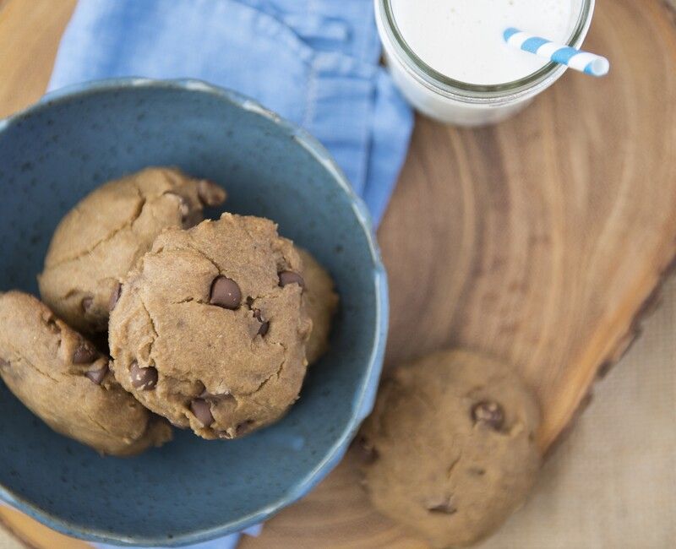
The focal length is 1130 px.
Planning a pinch grasp on the chocolate chip cookie seen at [214, 327]: how wide is it (centimeters)?
6.6
How much is the width of the cookie on wooden board seen at [451, 447] (centimeters)?
6.6
How broad is the blue and white striped straw seen at [558, 52] (centimeters)?
0.6
